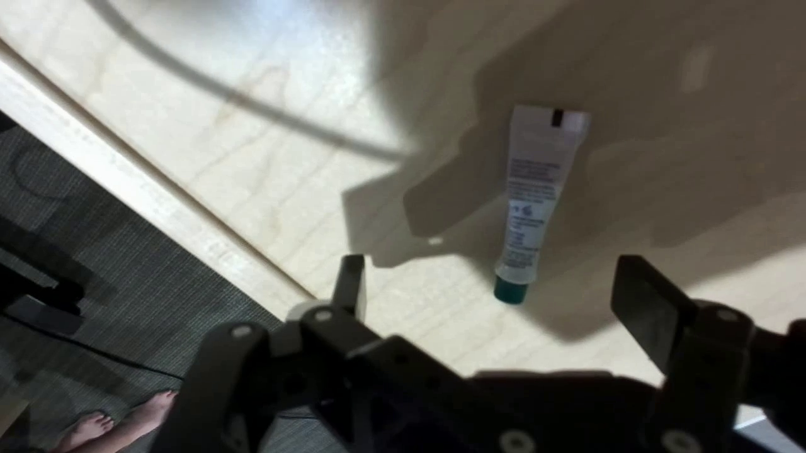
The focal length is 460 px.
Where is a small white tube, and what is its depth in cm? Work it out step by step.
Location: (546, 129)
Edges: (501, 300), (553, 109)
Apparent size = √((553 − 501)² + (300 − 109)²) = 198 px
Physical size ≈ 7.0 cm
Distance from the camera = focal length × physical size / apparent size = 460 × 7.0 / 198 = 16.3 cm
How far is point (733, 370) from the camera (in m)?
0.089
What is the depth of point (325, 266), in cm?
18.5
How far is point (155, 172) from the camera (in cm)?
16.5
